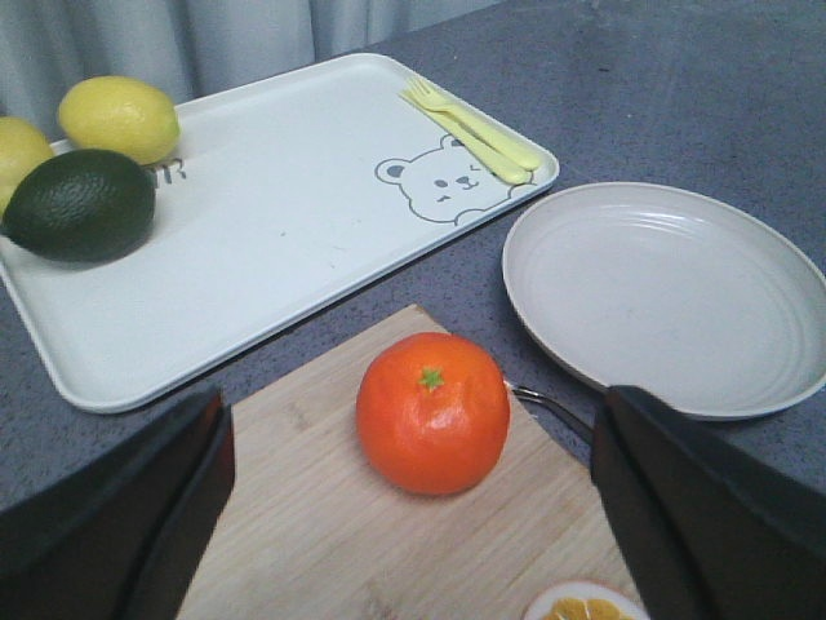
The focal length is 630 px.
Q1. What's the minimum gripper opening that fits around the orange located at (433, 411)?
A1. 2.7 inches

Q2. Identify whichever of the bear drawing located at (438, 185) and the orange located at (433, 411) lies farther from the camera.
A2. The bear drawing

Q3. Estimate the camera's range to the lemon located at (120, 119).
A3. 17.4 inches

